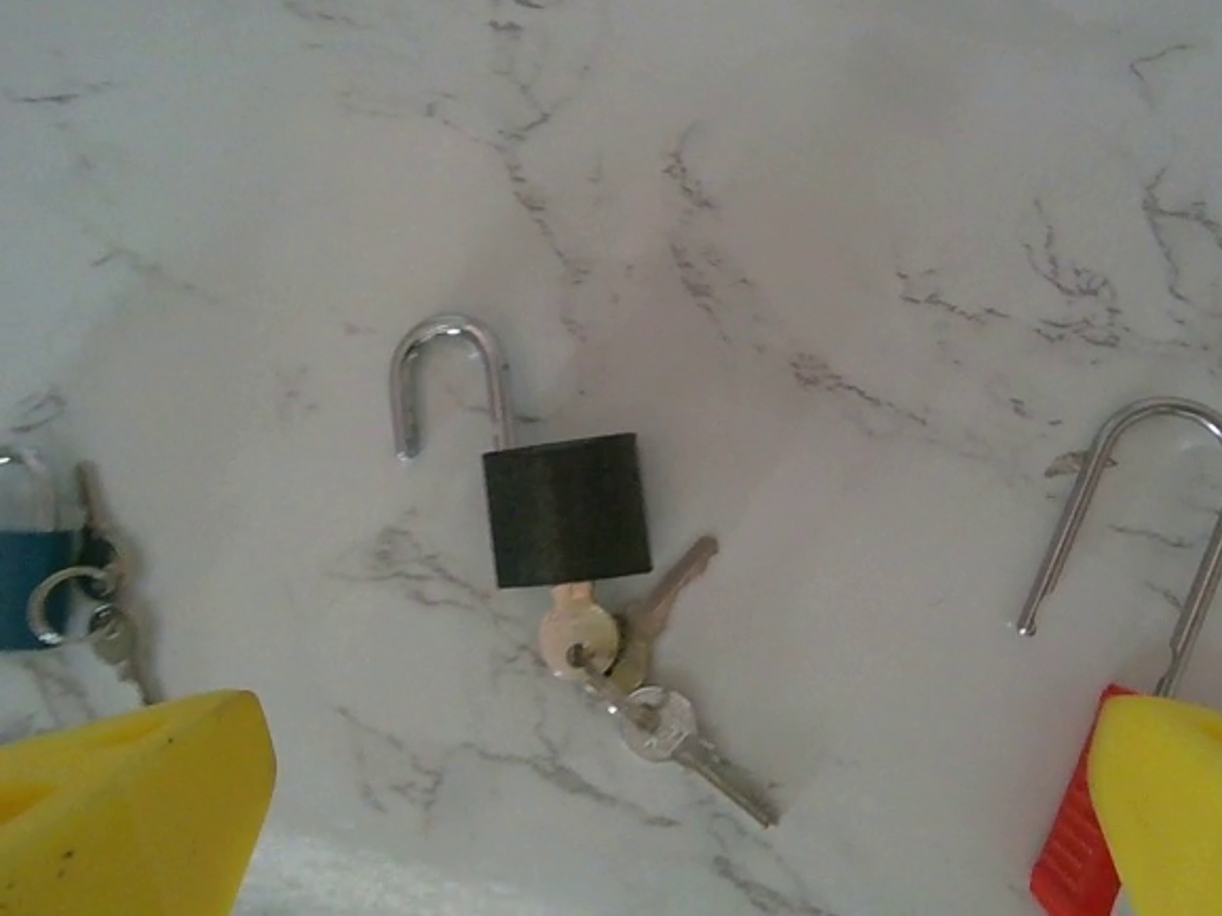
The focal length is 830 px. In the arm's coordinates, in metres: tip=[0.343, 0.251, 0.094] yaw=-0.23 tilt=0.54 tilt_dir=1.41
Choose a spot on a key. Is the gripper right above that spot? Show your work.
Key: pixel (573, 632)
Going straight down, the gripper lands at: (697, 632)
Gap right in the image: about -0.025 m
Gap up in the image: about 0.000 m
Image right, in the arm's axes = (cos(yaw), sin(yaw)) = (cos(-0.23), sin(-0.23)) = (0.974, -0.228)
Image up, in the arm's axes = (-sin(yaw), cos(yaw)) = (0.228, 0.974)
Move = gap right * image right + gap up * image up = -0.025 * (0.974, -0.228) + 0.000 * (0.228, 0.974) = (-0.024, 0.006) m
Target = tip + move = (0.343, 0.251) + (-0.024, 0.006) = (0.319, 0.257) m
Length of the move = sqrt((-0.024)^2 + 0.006^2) = 0.025 m
Lined up (within 0.02 m)? 0.025 >= 0.02, so no
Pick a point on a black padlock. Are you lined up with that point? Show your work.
Black padlock: pixel (564, 511)
Going straight down, the gripper lands at: (697, 632)
Gap right in the image: about -0.025 m
Gap up in the image: about 0.025 m
Image right, in the arm's axes = (cos(yaw), sin(yaw)) = (cos(-0.23), sin(-0.23)) = (0.974, -0.228)
Image up, in the arm's axes = (-sin(yaw), cos(yaw)) = (0.228, 0.974)
Move = gap right * image right + gap up * image up = -0.025 * (0.974, -0.228) + 0.025 * (0.228, 0.974) = (-0.019, 0.030) m
Target = tip + move = (0.343, 0.251) + (-0.019, 0.030) = (0.324, 0.281) m
Length of the move = sqrt((-0.019)^2 + 0.030^2) = 0.036 m
Lined up (within 0.02 m)? 0.036 >= 0.02, so no
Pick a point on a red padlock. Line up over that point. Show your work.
Red padlock: pixel (1066, 857)
Going straight down, the gripper lands at: (697, 632)
Gap right in the image: about 0.072 m
Gap up in the image: about -0.042 m
Image right, in the arm's axes = (cos(yaw), sin(yaw)) = (cos(-0.23), sin(-0.23)) = (0.974, -0.228)
Image up, in the arm's axes = (-sin(yaw), cos(yaw)) = (0.228, 0.974)
Move = gap right * image right + gap up * image up = 0.072 * (0.974, -0.228) + (-0.042) * (0.228, 0.974) = (0.061, -0.057) m
Target = tip + move = (0.343, 0.251) + (0.061, -0.057) = (0.404, 0.194) m
Length of the move = sqrt(0.061^2 + (-0.057)^2) = 0.083 m
Lined up before moving (within 0.02 m)? 0.083 >= 0.02, so no
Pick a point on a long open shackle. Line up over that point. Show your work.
Long open shackle: pixel (1151, 526)
Going straight down, the gripper lands at: (697, 632)
Gap right in the image: about 0.094 m
Gap up in the image: about 0.022 m
Image right, in the arm's axes = (cos(yaw), sin(yaw)) = (cos(-0.23), sin(-0.23)) = (0.974, -0.228)
Image up, in the arm's axes = (-sin(yaw), cos(yaw)) = (0.228, 0.974)
Move = gap right * image right + gap up * image up = 0.094 * (0.974, -0.228) + 0.022 * (0.228, 0.974) = (0.097, 0.000) m
Target = tip + move = (0.343, 0.251) + (0.097, 0.000) = (0.440, 0.251) m
Length of the move = sqrt(0.097^2 + 0.000^2) = 0.097 m
Lined up before moving (within 0.02 m)? 0.097 >= 0.02, so no
